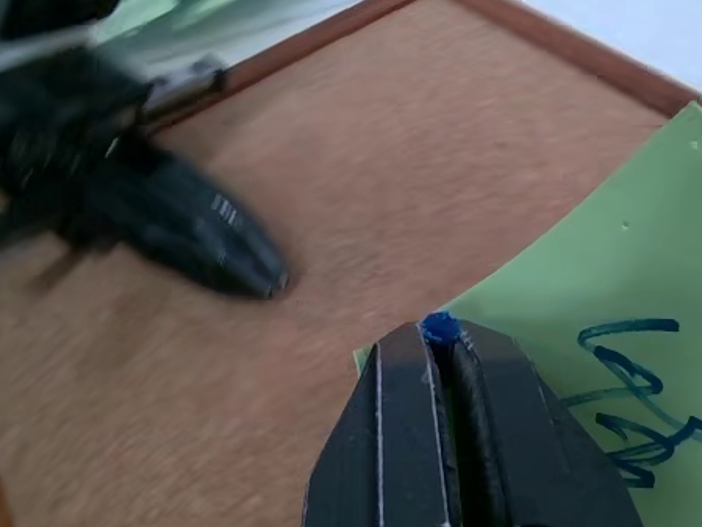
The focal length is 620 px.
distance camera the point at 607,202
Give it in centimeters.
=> approx. 10.2 centimeters
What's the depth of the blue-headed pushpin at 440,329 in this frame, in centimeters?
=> approx. 9.2 centimeters
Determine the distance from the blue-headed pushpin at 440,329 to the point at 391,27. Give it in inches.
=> approx. 10.0 inches
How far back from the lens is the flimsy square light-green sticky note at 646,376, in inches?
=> approx. 3.6 inches
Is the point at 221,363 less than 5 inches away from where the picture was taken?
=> no
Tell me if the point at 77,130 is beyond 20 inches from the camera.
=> no
